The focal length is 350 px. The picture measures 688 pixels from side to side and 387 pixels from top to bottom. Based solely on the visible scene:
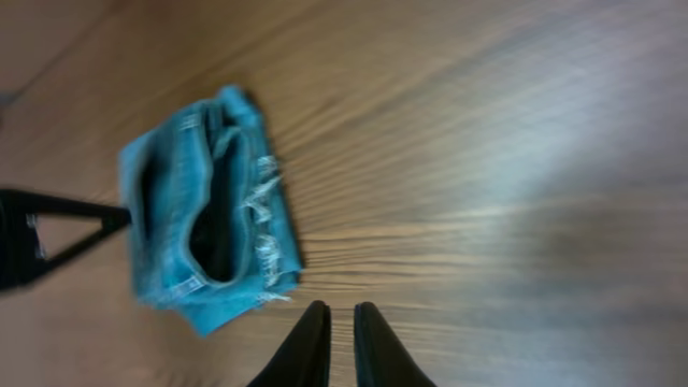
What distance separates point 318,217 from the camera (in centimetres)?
33.6

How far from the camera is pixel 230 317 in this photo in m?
0.40

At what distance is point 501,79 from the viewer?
0.807 ft

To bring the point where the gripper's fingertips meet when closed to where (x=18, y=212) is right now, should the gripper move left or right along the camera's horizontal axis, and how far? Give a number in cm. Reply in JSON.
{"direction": "left", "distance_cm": 21.3}

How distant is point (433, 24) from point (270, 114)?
179 millimetres

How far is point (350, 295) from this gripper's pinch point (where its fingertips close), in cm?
23.5

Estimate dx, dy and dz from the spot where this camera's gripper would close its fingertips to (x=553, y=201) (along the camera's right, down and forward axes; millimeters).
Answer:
(143, -28, 139)

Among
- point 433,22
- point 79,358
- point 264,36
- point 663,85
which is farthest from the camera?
point 79,358

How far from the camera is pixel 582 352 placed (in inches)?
9.03

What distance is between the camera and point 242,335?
0.40m

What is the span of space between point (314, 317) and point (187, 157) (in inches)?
12.01

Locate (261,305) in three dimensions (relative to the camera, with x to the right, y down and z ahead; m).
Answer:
(-0.087, 0.125, 0.382)

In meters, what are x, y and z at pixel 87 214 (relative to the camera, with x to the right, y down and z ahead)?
(-0.194, 0.017, 0.265)

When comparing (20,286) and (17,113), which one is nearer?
(20,286)

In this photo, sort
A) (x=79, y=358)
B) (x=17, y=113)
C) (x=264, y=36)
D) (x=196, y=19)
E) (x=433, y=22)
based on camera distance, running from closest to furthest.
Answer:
1. (x=433, y=22)
2. (x=264, y=36)
3. (x=196, y=19)
4. (x=79, y=358)
5. (x=17, y=113)

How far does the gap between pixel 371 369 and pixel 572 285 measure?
8.92 inches

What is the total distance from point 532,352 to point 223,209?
305mm

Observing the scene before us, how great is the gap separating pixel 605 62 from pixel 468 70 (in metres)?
0.08

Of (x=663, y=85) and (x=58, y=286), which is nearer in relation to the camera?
(x=663, y=85)

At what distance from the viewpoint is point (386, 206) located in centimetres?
29.9

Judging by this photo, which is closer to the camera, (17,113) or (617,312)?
(617,312)

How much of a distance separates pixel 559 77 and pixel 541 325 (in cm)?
16.9

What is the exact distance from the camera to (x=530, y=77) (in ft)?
0.78

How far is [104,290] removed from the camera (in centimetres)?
57.5

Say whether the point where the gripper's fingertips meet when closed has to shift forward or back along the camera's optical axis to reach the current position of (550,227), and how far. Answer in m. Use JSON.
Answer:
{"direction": "forward", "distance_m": 0.140}

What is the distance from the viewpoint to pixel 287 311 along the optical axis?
0.36 meters

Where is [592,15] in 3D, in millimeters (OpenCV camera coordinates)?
(158, -111, 217)
